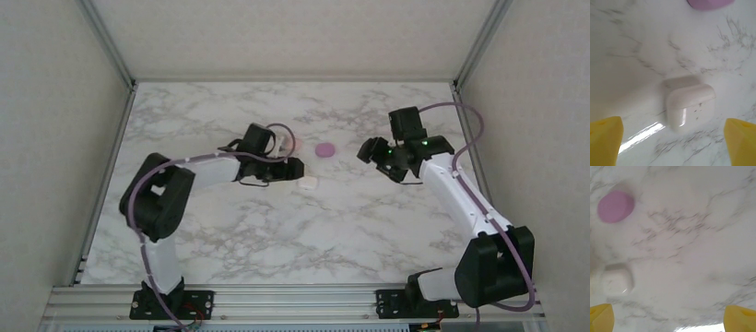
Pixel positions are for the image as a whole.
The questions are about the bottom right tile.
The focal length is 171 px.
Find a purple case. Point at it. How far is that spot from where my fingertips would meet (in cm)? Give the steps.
Where the fingertips would meet: at (668, 312), depth ≈ 9.3 cm
Purple case: at (616, 206), depth ≈ 25.0 cm
Forward = object depth − fingertip depth = 25.0 − 9.3 = 15.7 cm
Right of the fingertips ≈ -7.6 cm
Down from the fingertips ≈ -9.6 cm
Straight-line distance = √(forward² + right² + down²) = √(15.7² + (-7.6)² + (-9.6)²) = 19.9 cm
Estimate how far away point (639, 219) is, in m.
0.26
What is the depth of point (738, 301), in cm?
21.6
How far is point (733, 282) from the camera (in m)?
0.22
